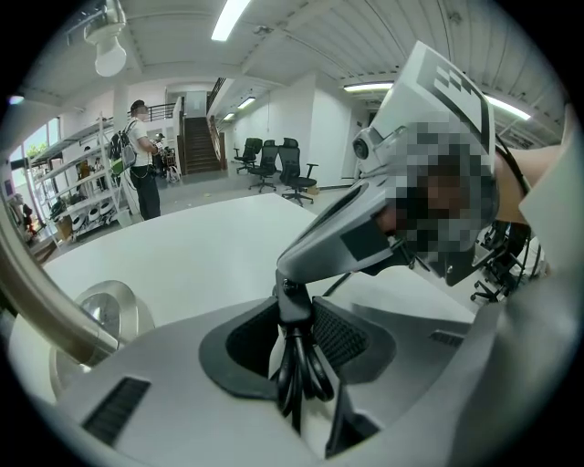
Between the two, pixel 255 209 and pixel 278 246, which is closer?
pixel 278 246

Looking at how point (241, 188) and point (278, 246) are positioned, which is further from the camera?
point (241, 188)

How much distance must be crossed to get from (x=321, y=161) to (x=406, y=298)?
3490 millimetres

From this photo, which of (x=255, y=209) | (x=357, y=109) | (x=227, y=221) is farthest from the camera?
(x=357, y=109)

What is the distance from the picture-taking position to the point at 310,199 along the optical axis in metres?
2.59

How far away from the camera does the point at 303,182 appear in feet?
7.41

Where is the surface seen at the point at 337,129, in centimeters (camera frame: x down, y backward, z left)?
(-256.6, -286.8, -111.7)

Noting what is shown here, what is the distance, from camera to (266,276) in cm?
16.6

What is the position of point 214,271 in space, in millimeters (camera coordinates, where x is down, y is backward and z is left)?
(52, -162, 101)

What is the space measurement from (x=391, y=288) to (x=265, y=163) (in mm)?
3319

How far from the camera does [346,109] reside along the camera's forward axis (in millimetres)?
2718

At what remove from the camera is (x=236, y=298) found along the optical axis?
13.6 centimetres

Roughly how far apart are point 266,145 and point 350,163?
8.409ft

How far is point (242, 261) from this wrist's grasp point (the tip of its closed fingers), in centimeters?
10.8

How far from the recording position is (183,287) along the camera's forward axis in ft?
0.44

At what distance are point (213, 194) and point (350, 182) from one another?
159.60 inches

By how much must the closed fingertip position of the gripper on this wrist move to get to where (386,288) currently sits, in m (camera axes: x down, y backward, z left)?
(0.024, -0.047, -0.119)

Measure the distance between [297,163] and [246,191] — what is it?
53.27 inches

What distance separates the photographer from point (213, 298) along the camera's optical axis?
13.1 cm

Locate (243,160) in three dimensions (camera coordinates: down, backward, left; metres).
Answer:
(-2.111, -3.644, 1.439)

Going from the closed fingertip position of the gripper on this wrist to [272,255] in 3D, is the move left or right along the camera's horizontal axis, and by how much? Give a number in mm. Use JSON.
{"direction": "left", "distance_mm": 37}

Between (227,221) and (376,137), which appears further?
(227,221)

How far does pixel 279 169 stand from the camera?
3.56 meters

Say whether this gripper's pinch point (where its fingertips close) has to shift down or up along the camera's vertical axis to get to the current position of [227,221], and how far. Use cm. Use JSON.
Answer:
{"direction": "up", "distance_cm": 7.5}

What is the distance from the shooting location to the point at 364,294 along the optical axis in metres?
0.15

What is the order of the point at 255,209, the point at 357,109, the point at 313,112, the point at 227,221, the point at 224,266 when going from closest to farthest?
1. the point at 224,266
2. the point at 227,221
3. the point at 255,209
4. the point at 313,112
5. the point at 357,109

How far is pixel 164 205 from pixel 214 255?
10.228 feet
